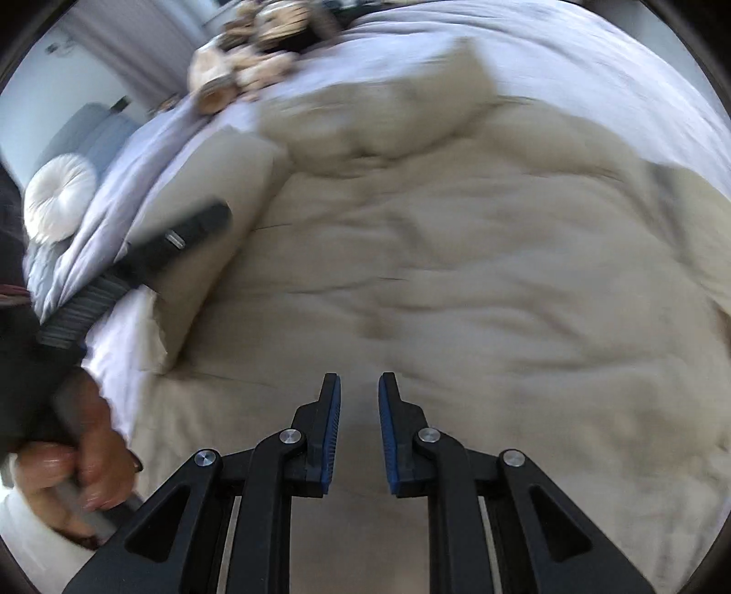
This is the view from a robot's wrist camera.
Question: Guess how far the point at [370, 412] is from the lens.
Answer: ~155 mm

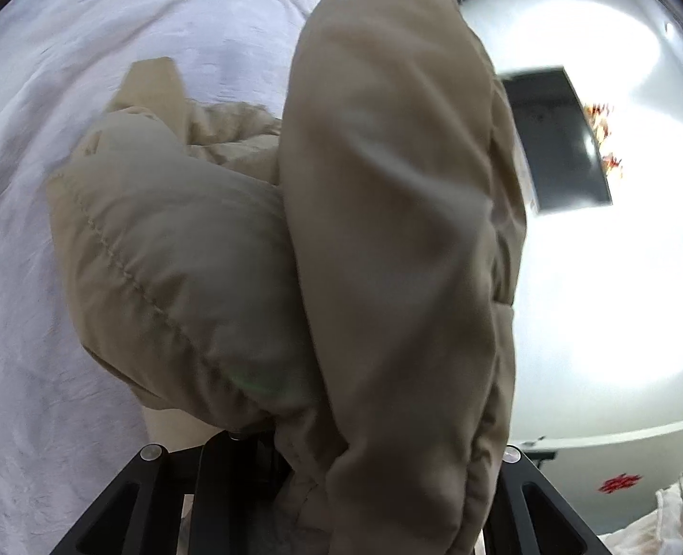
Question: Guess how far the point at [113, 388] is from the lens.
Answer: ~146 mm

